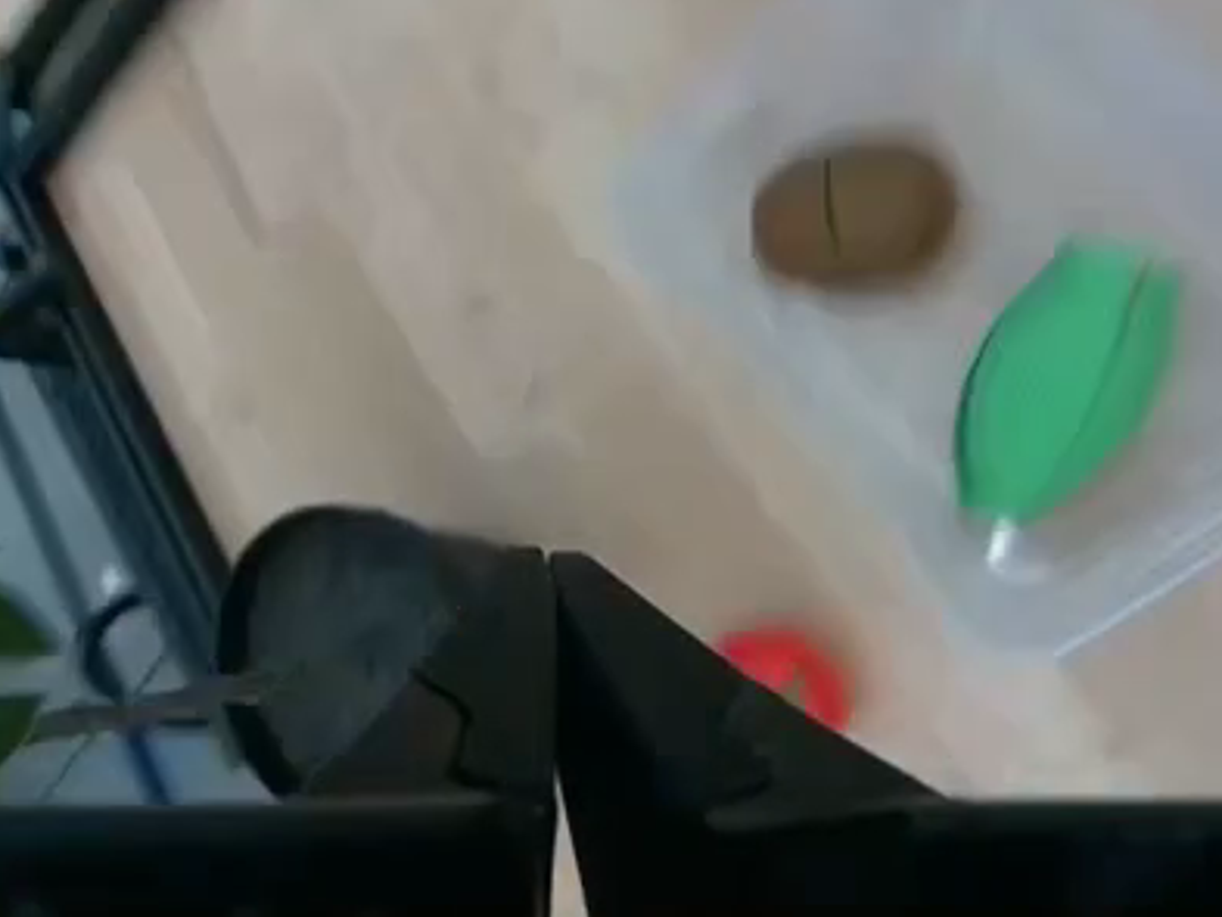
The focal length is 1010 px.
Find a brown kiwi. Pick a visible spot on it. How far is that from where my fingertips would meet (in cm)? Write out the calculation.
Where the fingertips would meet: at (558, 605), depth ≈ 11.0 cm
Brown kiwi: at (853, 206), depth ≈ 32.4 cm
Forward = object depth − fingertip depth = 32.4 − 11.0 = 21.4 cm
Right of the fingertips ≈ 11.5 cm
Down from the fingertips ≈ -9.1 cm
Distance = √(forward² + right² + down²) = √(21.4² + 11.5² + (-9.1)²) = 25.9 cm
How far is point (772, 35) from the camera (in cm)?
38.4
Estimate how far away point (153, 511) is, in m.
0.543
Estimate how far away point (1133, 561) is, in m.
0.319
